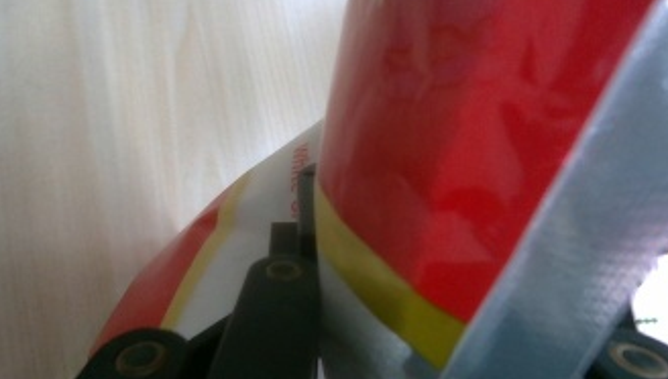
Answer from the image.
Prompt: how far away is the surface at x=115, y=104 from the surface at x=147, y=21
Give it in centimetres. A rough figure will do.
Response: approx. 5 cm

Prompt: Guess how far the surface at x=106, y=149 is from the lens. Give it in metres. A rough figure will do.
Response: approx. 0.16 m

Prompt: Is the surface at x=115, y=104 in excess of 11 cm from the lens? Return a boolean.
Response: true

